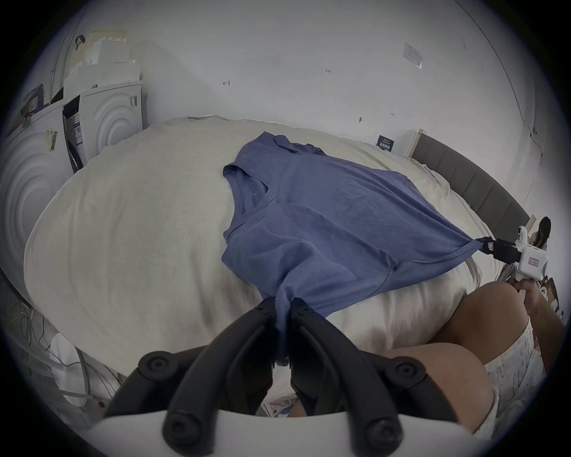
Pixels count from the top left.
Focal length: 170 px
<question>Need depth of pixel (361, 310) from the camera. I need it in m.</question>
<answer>0.177 m</answer>
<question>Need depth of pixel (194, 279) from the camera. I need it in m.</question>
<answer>0.165 m</answer>
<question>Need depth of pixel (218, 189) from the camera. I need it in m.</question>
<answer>0.291 m</answer>
